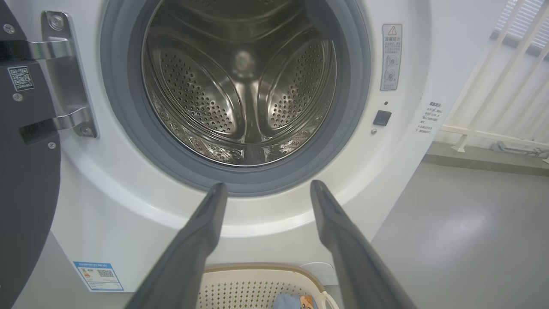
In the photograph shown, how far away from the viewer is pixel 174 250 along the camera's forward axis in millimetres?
71

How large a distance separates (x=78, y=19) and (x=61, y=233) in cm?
32.9

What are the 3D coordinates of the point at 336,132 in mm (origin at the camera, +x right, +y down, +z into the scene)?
(91, -50, 323)

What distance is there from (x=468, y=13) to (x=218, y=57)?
504 millimetres

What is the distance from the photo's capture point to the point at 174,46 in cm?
51.7

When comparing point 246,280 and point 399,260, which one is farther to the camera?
point 399,260

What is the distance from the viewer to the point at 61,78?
0.21 m

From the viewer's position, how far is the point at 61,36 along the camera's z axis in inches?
8.03

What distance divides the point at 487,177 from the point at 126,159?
197.6 centimetres

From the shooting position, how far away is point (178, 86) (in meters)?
0.58

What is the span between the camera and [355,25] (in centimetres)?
24.8

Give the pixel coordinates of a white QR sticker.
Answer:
[20, 78]

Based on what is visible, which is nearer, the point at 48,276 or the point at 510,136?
the point at 48,276

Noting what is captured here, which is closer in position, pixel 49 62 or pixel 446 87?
pixel 49 62

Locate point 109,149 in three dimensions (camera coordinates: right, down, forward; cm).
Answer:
(-23.1, -2.3, 28.4)

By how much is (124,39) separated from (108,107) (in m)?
0.09

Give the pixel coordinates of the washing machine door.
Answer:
(25, 192)

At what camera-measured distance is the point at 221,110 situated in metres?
0.61

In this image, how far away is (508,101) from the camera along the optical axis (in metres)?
1.37
